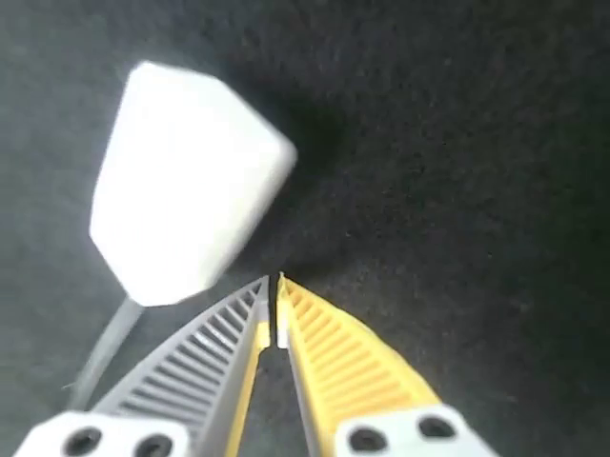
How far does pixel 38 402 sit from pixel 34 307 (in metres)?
0.041

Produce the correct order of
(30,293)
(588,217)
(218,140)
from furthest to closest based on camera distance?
(30,293), (588,217), (218,140)

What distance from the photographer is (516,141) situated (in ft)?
0.378

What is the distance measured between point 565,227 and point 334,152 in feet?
0.225

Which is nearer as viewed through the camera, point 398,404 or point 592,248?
point 398,404

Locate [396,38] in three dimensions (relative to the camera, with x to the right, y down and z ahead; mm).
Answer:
(25, -46, 108)

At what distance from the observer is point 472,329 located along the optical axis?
13.7 centimetres

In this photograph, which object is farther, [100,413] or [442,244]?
[442,244]

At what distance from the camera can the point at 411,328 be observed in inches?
5.44

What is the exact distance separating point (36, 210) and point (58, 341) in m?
0.047

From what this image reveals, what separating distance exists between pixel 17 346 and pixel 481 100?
16.6 cm

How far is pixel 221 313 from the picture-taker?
0.360 feet

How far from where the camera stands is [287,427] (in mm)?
155

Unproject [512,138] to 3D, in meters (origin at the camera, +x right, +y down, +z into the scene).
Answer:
(0.057, -0.022, 0.115)

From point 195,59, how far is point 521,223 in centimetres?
10.0

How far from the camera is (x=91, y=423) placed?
73 millimetres

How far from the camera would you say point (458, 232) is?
0.126m

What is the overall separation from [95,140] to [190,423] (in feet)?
0.274

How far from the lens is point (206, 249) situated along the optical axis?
0.356ft

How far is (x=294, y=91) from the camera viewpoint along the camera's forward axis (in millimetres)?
114

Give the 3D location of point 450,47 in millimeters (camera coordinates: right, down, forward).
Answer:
(39, -44, 108)

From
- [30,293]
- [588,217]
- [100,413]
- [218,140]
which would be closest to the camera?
[100,413]

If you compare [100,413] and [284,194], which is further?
[284,194]
